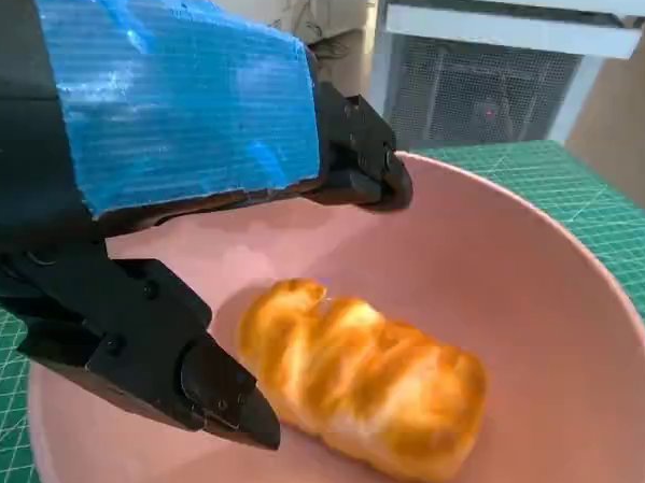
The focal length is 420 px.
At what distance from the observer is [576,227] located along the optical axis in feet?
1.160

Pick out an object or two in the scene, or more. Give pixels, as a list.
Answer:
- roll (361, 378)

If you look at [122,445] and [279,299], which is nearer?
[122,445]

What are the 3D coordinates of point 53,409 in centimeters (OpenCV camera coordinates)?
(-7.4, 4.6, 11.4)

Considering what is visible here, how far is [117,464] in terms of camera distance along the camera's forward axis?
0.124 metres

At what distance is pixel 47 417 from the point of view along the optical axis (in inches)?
4.37

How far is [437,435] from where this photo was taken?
14.9 centimetres

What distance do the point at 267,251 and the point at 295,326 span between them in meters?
0.062

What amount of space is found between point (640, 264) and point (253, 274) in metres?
0.297

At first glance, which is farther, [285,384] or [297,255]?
[297,255]

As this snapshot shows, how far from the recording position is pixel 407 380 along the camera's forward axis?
0.159 meters

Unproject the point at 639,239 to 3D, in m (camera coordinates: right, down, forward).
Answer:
(0.262, -0.002, 0.346)

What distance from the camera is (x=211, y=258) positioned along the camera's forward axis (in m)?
0.211

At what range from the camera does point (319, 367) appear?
169mm

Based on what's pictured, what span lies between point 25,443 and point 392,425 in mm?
177

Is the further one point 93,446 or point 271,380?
point 271,380

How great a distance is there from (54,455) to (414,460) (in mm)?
111

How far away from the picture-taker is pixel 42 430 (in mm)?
106
